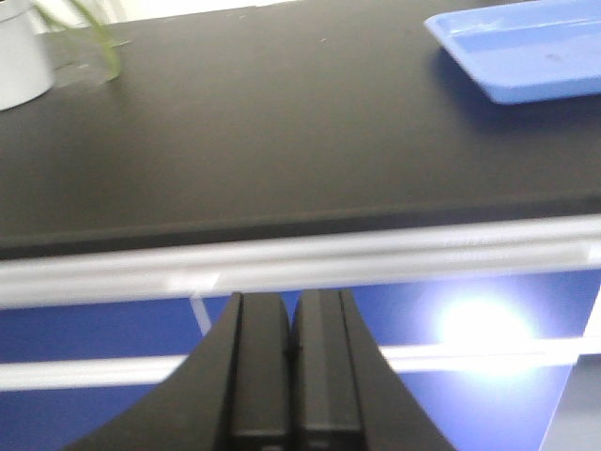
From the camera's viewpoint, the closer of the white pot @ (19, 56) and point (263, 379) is point (263, 379).
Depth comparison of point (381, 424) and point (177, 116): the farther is point (177, 116).
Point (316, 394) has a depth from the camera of 7.9 centimeters.
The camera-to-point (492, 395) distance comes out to 54.3 centimeters.
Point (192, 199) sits 39.9 centimeters from the camera.
